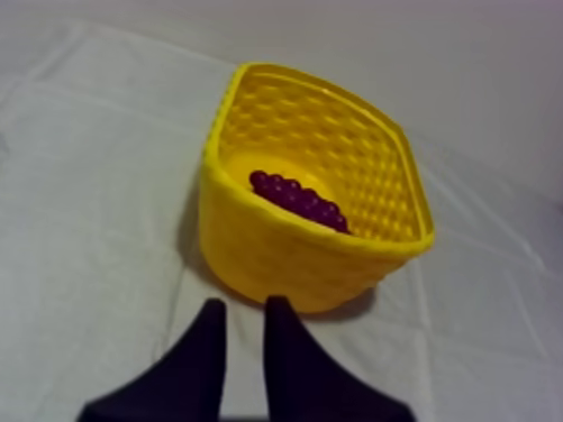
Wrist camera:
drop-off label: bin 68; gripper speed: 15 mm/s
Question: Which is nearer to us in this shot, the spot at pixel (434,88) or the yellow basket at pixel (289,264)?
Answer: The yellow basket at pixel (289,264).

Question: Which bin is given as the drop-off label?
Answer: The drop-off label is bin 68.

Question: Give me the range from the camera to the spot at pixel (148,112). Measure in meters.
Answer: 0.457 metres.

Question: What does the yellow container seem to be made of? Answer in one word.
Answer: Plastic

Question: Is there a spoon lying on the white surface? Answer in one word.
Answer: No

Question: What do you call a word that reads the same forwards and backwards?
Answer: A palindrome

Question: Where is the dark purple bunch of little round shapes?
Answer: It is inside the yellow basket.

